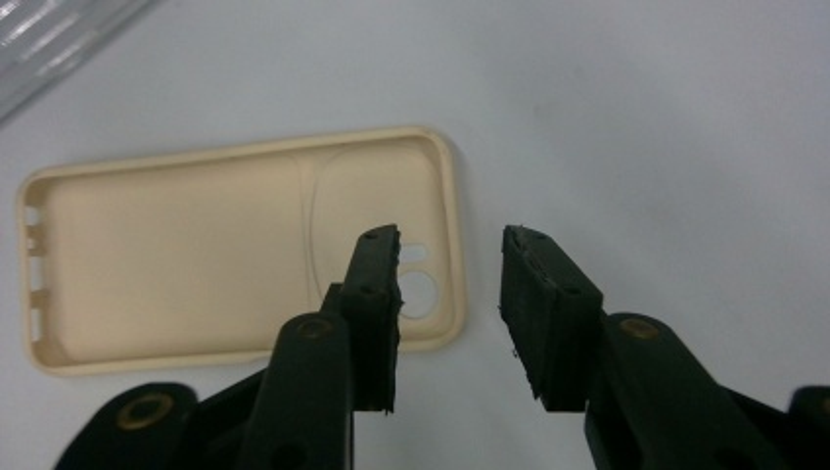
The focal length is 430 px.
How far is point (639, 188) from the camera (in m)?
0.157
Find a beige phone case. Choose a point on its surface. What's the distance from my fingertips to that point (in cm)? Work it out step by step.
Where the fingertips would meet: at (447, 267), depth ≈ 11.2 cm
Beige phone case: at (186, 249), depth ≈ 16.8 cm
Ahead = object depth − fingertip depth = 16.8 − 11.2 = 5.6 cm
Right of the fingertips ≈ -9.9 cm
Down from the fingertips ≈ -0.3 cm
Straight-line distance = √(ahead² + right² + down²) = √(5.6² + (-9.9)² + (-0.3)²) = 11.4 cm
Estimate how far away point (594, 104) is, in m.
0.159
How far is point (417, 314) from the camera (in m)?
0.161
